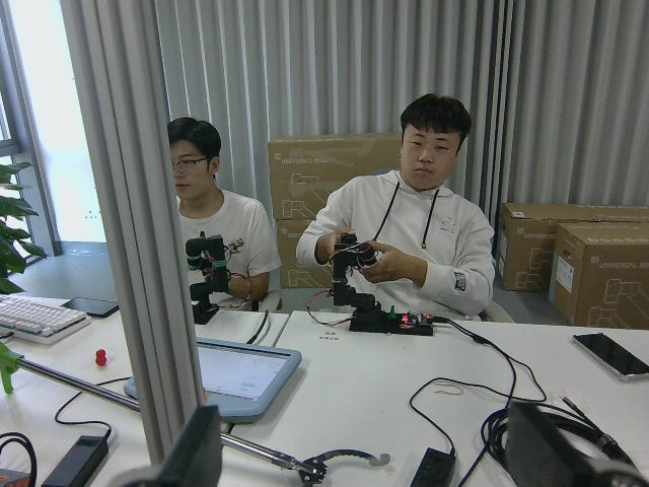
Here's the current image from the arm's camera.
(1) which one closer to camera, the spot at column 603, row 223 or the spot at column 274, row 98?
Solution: The spot at column 603, row 223
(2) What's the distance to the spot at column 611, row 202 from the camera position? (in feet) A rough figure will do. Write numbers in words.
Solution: Ten feet
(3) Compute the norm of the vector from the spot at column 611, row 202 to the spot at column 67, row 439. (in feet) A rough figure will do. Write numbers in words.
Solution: Eleven feet
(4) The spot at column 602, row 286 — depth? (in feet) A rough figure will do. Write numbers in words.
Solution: Eight feet
